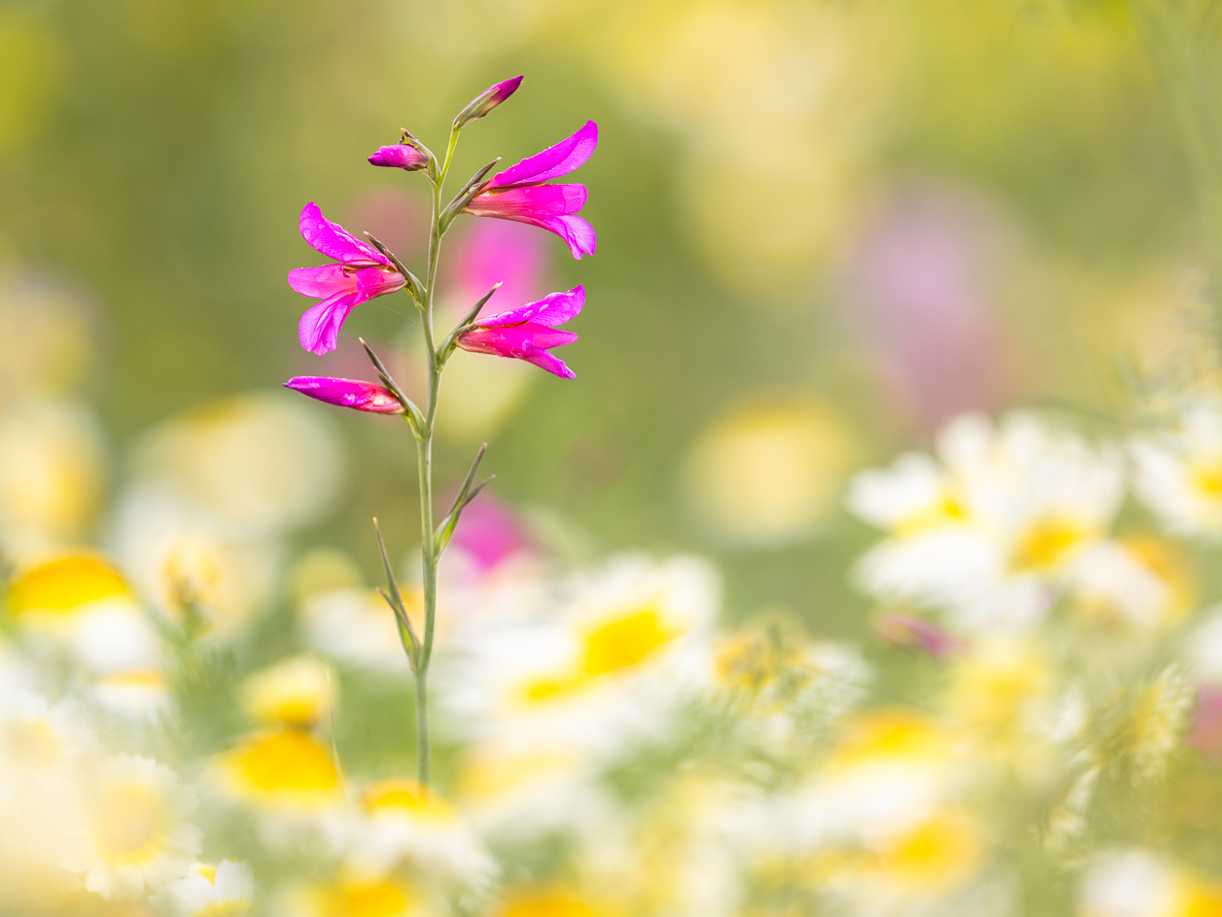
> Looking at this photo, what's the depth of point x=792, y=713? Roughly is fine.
roughly 56 centimeters
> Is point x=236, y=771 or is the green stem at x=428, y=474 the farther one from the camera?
point x=236, y=771
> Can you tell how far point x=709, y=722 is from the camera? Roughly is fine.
roughly 57 centimeters
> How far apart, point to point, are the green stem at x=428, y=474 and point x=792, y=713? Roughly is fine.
roughly 23 centimeters
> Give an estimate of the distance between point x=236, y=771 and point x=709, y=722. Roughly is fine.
roughly 19 centimeters
